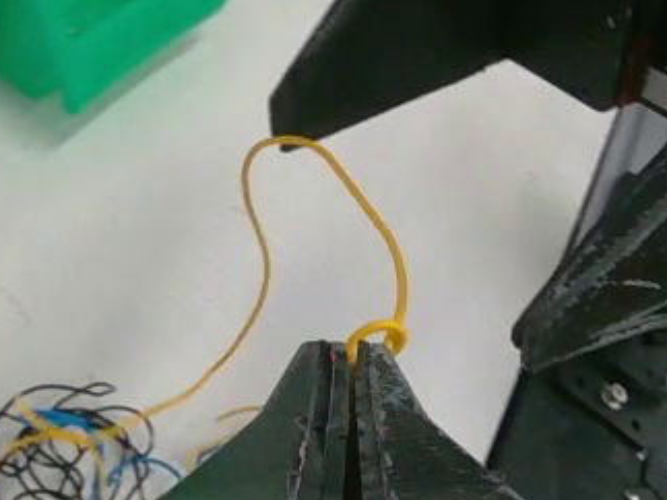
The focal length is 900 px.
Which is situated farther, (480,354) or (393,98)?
(480,354)

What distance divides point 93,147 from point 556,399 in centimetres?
26.9

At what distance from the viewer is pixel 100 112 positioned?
1.417 feet

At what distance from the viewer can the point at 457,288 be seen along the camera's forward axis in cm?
48.5

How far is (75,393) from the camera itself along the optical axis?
358 mm

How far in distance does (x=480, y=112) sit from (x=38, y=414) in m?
0.34

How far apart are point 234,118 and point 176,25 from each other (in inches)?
2.23

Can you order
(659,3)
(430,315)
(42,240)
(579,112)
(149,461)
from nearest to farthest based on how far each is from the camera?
1. (659,3)
2. (149,461)
3. (42,240)
4. (430,315)
5. (579,112)

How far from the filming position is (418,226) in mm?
495

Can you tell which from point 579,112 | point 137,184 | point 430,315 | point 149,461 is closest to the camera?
point 149,461

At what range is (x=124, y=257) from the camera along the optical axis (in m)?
0.40

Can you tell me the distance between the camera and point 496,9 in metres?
0.24

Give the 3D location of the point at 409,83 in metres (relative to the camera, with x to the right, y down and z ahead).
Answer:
(0.020, -0.044, 0.240)

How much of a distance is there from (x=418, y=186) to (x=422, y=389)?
0.13 meters

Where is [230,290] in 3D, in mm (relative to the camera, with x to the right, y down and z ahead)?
(-47, 19, 416)

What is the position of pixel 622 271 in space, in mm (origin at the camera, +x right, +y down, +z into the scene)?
(53, 4, 163)

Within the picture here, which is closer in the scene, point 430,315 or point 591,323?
point 591,323

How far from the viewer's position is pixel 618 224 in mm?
158

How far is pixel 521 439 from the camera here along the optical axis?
45.3 centimetres

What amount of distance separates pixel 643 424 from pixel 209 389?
0.25 metres

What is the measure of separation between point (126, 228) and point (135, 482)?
0.379 feet

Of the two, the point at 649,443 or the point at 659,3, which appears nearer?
the point at 659,3

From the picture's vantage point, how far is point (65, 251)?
38.7 centimetres
